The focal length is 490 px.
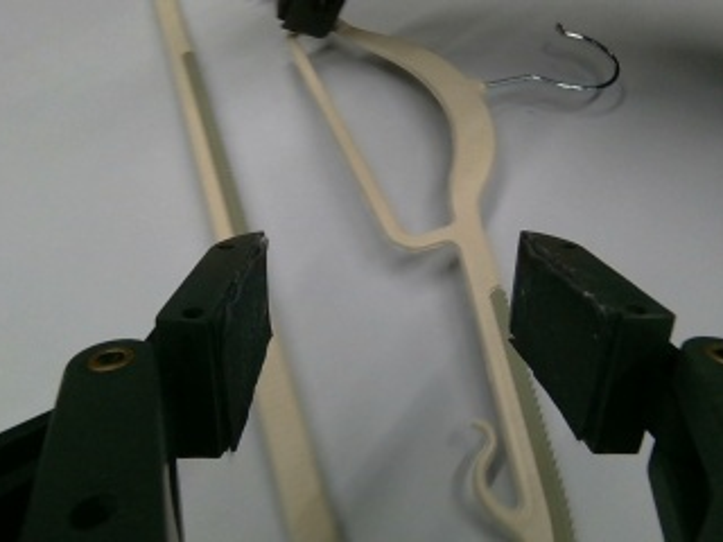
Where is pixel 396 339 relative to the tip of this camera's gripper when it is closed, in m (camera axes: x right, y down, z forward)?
(0.007, 0.028, 0.061)

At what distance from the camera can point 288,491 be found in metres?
0.14

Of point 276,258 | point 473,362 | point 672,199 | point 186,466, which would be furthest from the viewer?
point 672,199

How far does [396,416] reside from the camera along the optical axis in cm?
15.3

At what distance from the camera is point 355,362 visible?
163mm

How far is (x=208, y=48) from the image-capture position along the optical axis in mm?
264

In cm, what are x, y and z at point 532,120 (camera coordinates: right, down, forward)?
(8.4, -7.4, 24.0)

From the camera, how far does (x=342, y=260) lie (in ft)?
0.61

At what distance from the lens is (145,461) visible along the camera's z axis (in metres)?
0.05

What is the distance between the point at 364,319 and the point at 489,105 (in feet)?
0.46

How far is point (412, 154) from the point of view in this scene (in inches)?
8.75

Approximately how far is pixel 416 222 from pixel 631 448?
0.431 ft

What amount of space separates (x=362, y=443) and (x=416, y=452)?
1.6cm

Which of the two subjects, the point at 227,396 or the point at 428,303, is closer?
the point at 227,396

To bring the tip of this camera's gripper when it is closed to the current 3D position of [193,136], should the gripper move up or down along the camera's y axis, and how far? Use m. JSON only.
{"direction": "up", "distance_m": 0.057}

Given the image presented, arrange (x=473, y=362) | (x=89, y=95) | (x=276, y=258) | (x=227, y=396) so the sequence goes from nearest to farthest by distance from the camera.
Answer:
(x=227, y=396), (x=473, y=362), (x=276, y=258), (x=89, y=95)

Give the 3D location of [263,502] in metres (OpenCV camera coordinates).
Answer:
(-0.028, 0.065, 0.138)

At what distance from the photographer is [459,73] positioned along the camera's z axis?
0.25m

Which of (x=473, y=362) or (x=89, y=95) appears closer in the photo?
(x=473, y=362)

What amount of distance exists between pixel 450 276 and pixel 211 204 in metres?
0.10

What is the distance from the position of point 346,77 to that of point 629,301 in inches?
8.35

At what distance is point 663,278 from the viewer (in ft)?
0.62

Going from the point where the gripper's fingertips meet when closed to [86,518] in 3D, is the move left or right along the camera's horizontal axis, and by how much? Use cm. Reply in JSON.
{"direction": "left", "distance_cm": 3.2}

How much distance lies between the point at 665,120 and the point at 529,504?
0.21 m

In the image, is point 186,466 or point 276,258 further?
point 276,258

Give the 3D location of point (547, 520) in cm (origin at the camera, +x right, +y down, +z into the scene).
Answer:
(5.2, 6.9, 13.5)

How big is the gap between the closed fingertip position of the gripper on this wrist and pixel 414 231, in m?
0.09
